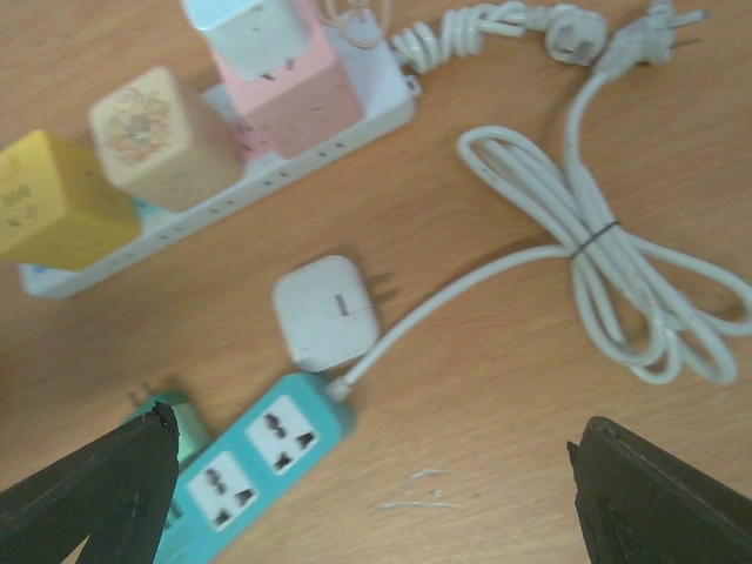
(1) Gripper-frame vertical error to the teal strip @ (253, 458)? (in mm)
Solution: down by 138 millimetres
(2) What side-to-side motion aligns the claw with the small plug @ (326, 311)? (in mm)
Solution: left by 31 millimetres
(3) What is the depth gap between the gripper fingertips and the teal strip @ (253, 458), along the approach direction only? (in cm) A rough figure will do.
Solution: 12 centimetres
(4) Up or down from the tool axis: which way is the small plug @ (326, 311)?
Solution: down
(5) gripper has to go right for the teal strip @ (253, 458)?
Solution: no
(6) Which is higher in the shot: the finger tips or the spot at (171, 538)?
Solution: the finger tips
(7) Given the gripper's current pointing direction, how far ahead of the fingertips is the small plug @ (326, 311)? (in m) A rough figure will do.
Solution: 0.18 metres
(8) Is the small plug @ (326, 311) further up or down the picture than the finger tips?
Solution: up
